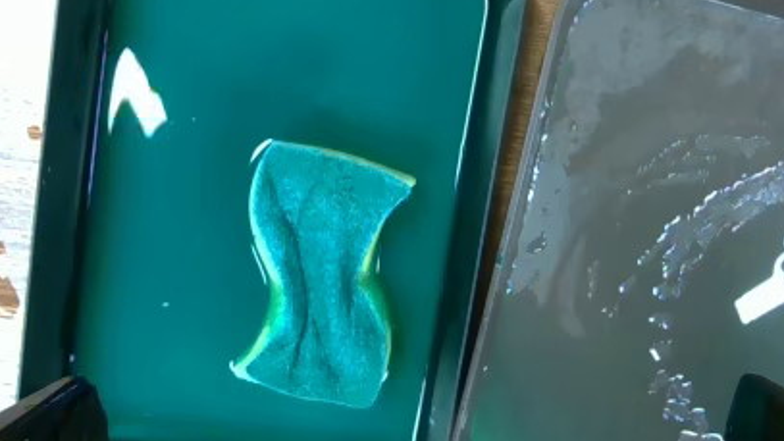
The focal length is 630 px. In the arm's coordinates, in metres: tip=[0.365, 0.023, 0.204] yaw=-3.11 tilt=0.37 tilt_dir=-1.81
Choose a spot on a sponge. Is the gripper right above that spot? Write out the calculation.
Sponge: pixel (328, 195)
Going straight down, the gripper lands at: (372, 225)
Offset right in the picture ~ -0.020 m
Offset up in the picture ~ 0.014 m
Picture right, in the arm's axes = (cos(yaw), sin(yaw)) = (cos(-3.11), sin(-3.11)) = (-1.000, -0.032)
Picture up, in the arm's axes = (-sin(yaw), cos(yaw)) = (0.032, -1.000)
Move = offset right * picture right + offset up * picture up = -0.020 * (-1.000, -0.032) + 0.014 * (0.032, -1.000) = (0.020, -0.013) m
Goal = tip + move = (0.365, 0.023) + (0.020, -0.013) = (0.385, 0.010) m
Length of the move = sqrt(0.020**2 + (-0.013)**2) = 0.024 m
Lined up (within 0.02 m)? 0.024 >= 0.02, so no
